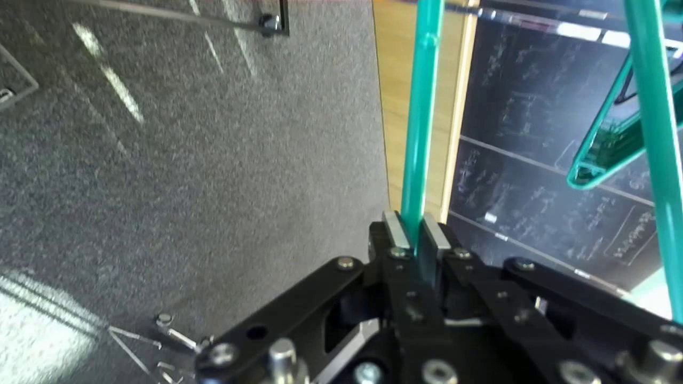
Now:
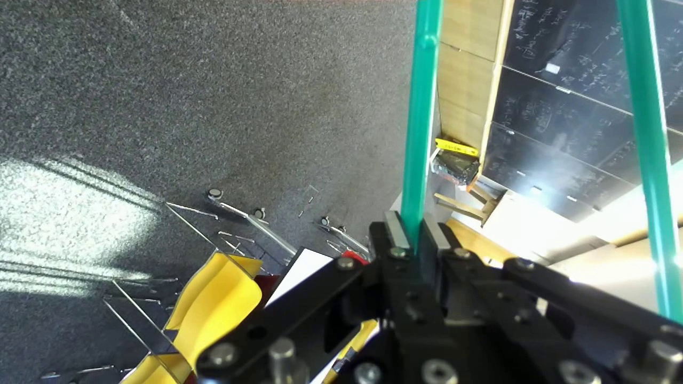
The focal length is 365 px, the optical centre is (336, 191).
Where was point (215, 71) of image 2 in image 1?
[192, 197]
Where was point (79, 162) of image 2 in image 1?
[27, 278]
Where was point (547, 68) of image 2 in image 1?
[486, 217]
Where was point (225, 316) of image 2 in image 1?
out of view
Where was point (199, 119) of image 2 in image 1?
[166, 241]
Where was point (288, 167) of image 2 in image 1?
[245, 294]
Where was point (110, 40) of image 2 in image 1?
[100, 165]
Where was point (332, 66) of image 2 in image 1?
[299, 200]
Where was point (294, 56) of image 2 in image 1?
[267, 188]
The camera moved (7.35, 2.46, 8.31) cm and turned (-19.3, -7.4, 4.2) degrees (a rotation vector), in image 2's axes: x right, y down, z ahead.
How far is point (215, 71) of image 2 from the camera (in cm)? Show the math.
Same point in image 1: (192, 197)
Lens distortion: small
Corrected for the turn = (192, 197) rotated by (19.3, 7.4, -4.2) degrees = (235, 81)
Parallax in x = 235 - 215 = 20 px
Pixels from centre = 235 - 336 = -101 px
Depth = (focal length * move right - pixels from centre * move ahead) / parallax = (365 * 7.35 - (-101) * 8.31) / 20 = (2682.75 - (-839.31)) / 20 = 3522.06 / 20 = 176.1 cm
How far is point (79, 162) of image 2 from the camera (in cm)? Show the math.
Same point in image 1: (27, 278)
Lens distortion: small
Corrected for the turn = (27, 278) rotated by (19.3, 7.4, -4.2) degrees = (110, 169)
Parallax in x = 110 - 79 = 31 px
Pixels from centre = 110 - 336 = -226 px
Depth = (focal length * move right - pixels from centre * move ahead) / parallax = (365 * 7.35 - (-226) * 8.31) / 31 = (2682.75 - (-1878.06)) / 31 = 4560.81 / 31 = 147.1 cm
